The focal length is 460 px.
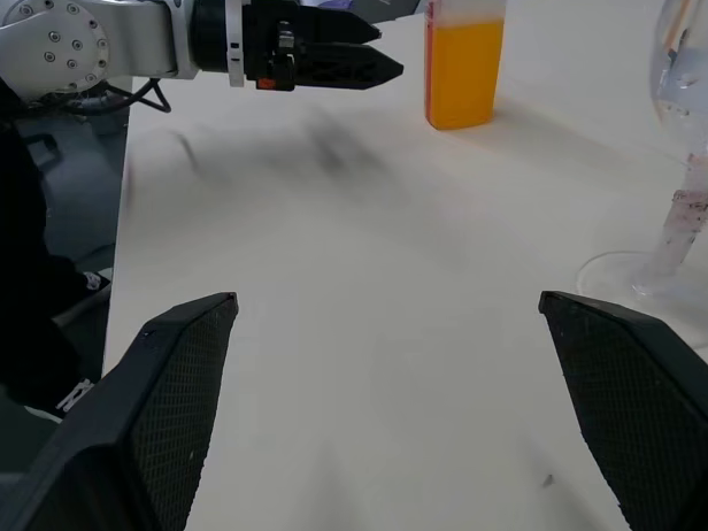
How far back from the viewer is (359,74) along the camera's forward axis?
1.092 feet

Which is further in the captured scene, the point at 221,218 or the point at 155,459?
the point at 221,218

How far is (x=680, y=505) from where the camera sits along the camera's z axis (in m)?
0.062

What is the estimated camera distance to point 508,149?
35.0 centimetres

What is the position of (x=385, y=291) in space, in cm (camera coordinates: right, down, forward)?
(1.7, 1.4, 24.3)

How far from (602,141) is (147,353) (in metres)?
0.372

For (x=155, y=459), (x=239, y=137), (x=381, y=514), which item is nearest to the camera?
(x=155, y=459)

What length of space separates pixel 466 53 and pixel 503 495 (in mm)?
319

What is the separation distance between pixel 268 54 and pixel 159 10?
0.247 ft

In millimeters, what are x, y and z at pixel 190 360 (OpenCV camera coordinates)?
(-27, 16, 75)

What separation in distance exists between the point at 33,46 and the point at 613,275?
1.198 ft

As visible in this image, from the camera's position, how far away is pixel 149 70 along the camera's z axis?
0.317 metres

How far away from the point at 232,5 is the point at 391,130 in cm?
15.8

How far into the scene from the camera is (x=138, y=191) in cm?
34.6

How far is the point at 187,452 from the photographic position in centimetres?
7.2

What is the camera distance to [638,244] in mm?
255

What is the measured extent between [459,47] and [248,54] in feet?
0.532

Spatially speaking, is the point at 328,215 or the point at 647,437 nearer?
the point at 647,437

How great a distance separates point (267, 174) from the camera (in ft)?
1.148

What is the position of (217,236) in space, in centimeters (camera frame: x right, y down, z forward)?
(-8.9, -1.9, 29.6)

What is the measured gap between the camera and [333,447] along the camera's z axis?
179mm

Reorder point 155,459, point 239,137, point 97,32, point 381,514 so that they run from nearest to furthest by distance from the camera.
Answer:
point 155,459 < point 381,514 < point 97,32 < point 239,137

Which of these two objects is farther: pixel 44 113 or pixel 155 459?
pixel 44 113
